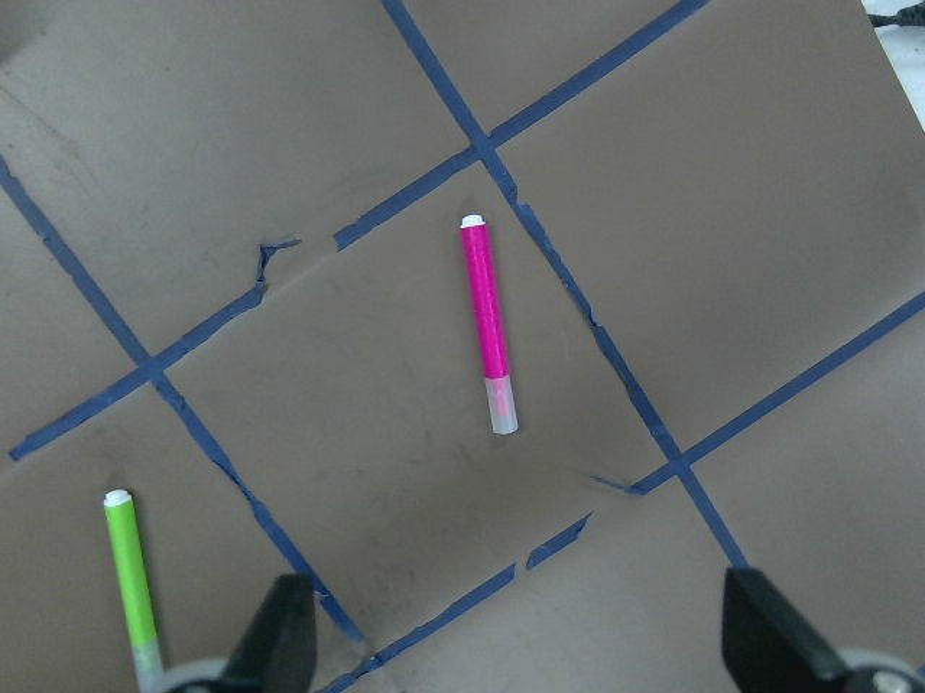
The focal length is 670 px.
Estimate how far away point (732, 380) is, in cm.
43.1
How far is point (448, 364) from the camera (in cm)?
41.7
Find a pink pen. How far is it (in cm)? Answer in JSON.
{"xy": [473, 230], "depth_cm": 39.4}
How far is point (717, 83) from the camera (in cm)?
40.3
